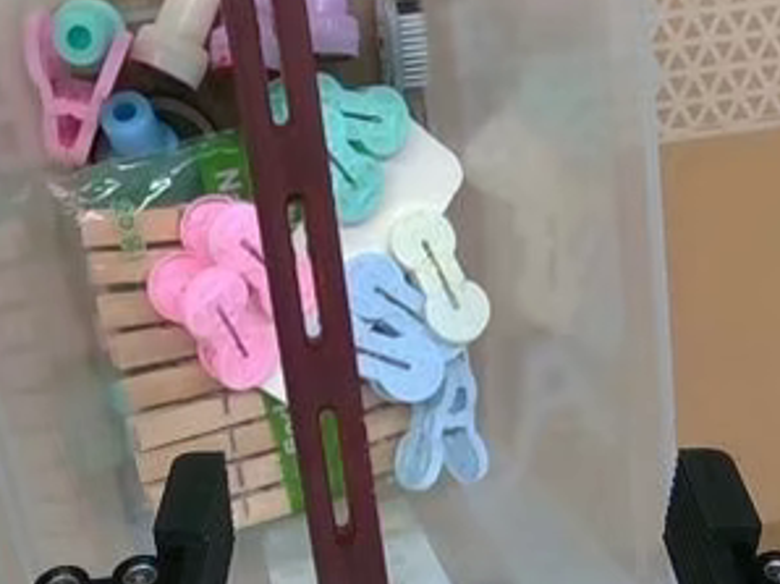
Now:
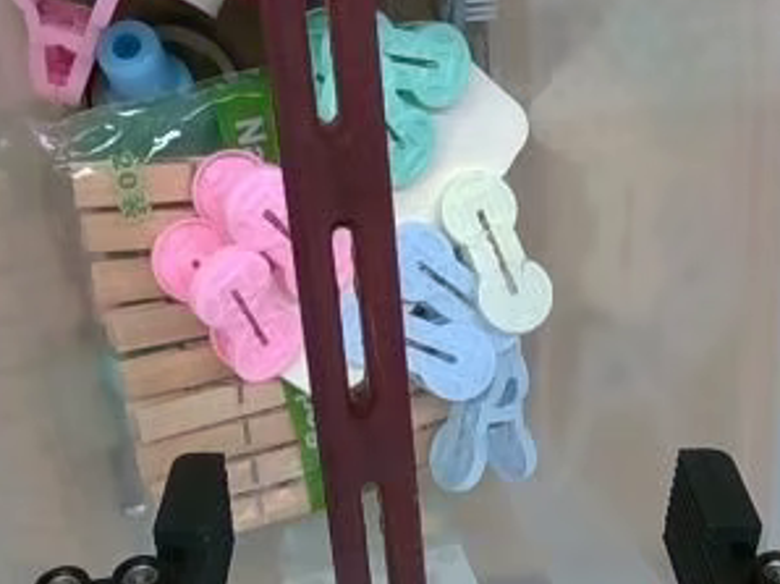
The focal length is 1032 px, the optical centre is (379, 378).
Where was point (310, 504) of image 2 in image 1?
[290, 507]
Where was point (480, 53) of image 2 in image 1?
[418, 113]
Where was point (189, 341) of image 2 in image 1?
[181, 359]
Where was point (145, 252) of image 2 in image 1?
[141, 284]
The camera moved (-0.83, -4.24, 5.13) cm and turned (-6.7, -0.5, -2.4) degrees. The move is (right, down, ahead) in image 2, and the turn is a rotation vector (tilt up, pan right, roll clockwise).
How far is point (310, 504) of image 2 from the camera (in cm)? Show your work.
Match in image 1: (290, 507)
Lens distortion: small
Without the rotation = (290, 507) rotated by (6.7, 0.5, 2.4) degrees = (297, 382)
Shift in y = 382 - 504 = -122 px
Pixels from centre = 382 - 378 = 4 px
Depth = (focal length * move down - pixels from centre * move ahead) / shift = (1032 * (-4.24) - 4 * 5.13) / (-122) = (-4375.68 - 20.52) / (-122) = -4396.2 / (-122) = 36.0 cm
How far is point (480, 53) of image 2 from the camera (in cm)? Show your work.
Match in image 1: (418, 113)
Lens distortion: small
Without the rotation = (418, 113) rotated by (6.7, 0.5, 2.4) degrees = (443, -18)
Shift in y = -18 - 53 = -71 px
Pixels from centre = -18 - 378 = -396 px
Depth = (focal length * move down - pixels from centre * move ahead) / shift = (1032 * (-4.24) - (-396) * 5.13) / (-71) = (-4375.68 - (-2031.48)) / (-71) = -2344.2 / (-71) = 33.0 cm
